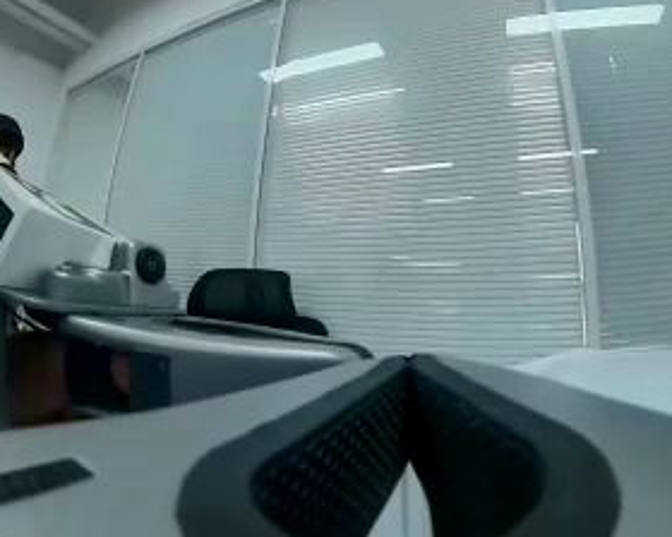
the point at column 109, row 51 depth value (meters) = 2.15
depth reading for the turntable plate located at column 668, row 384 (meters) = 0.26
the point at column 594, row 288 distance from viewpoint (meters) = 0.79
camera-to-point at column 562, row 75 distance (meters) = 0.81
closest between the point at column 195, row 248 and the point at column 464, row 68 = point at column 464, row 68
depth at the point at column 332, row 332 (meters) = 1.16
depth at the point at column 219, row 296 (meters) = 1.21
